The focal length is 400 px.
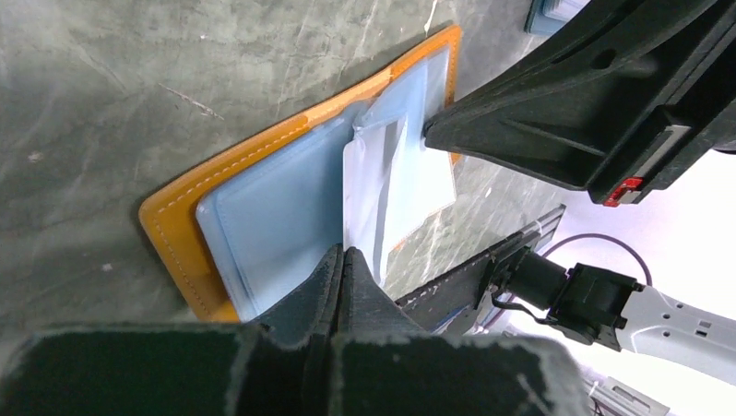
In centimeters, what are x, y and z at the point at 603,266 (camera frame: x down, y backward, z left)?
(10.7, -73.0, -43.2)

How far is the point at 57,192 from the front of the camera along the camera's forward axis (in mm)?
90

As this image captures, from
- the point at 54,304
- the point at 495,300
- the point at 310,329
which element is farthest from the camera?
the point at 495,300

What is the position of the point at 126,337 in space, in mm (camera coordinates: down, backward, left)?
(11, -33, 20)

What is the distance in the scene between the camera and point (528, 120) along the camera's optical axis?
0.590 ft

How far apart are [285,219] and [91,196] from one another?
6.5cm

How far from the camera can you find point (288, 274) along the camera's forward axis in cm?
16.3

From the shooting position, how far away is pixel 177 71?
10.0 cm

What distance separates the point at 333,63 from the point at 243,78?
3.7cm

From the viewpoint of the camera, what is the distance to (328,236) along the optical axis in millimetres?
175

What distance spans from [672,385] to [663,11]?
2.678 ft

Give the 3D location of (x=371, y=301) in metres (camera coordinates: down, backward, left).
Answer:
(0.022, -0.093, -0.001)

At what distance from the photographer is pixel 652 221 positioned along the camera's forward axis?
672 mm

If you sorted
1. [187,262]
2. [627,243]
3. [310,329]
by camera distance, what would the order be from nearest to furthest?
[310,329] < [187,262] < [627,243]

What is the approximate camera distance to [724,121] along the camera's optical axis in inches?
5.72

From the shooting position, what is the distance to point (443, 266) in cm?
33.5

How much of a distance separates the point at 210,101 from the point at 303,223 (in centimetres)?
6.3

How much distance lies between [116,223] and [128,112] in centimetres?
3.0

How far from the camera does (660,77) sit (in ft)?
0.484

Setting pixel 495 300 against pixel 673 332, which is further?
pixel 495 300

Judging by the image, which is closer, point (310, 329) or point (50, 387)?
point (50, 387)

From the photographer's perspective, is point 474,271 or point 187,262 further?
point 474,271

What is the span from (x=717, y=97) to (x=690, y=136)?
0.050 feet
